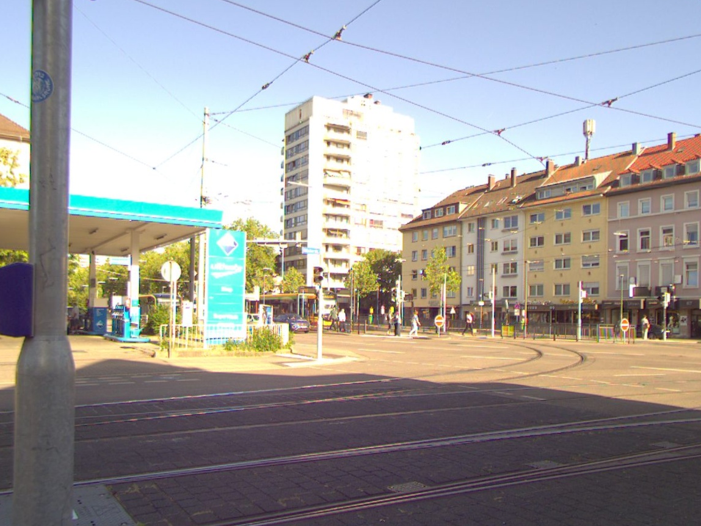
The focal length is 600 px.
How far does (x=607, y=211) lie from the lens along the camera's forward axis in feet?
216

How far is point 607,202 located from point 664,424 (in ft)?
207

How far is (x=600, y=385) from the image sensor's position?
457 inches

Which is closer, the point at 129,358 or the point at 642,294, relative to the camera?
the point at 129,358

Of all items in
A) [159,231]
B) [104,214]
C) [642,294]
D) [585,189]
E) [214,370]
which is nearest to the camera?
[214,370]

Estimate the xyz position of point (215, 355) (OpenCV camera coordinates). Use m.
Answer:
(-3.99, 2.59, 17.26)

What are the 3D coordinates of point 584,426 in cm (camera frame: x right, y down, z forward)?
(283, 192, 741)

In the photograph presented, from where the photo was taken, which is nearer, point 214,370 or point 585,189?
point 214,370

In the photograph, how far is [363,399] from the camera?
29.5ft

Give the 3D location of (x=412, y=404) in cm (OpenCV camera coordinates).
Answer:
(88, 198, 871)

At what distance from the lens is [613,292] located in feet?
212

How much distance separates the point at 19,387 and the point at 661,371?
45.6ft

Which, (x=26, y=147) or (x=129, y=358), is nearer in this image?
(x=26, y=147)

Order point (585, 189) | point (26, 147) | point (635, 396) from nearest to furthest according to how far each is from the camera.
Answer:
point (26, 147) < point (635, 396) < point (585, 189)

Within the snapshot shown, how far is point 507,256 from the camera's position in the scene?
76419 millimetres

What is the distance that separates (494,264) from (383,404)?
235 feet

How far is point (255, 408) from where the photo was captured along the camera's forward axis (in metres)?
8.00

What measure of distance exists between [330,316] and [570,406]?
37661 millimetres

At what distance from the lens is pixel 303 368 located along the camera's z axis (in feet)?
47.2

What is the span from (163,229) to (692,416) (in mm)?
22596

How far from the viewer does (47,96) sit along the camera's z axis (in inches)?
61.7

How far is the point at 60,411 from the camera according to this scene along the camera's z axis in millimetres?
7423

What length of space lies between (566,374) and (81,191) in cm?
1698
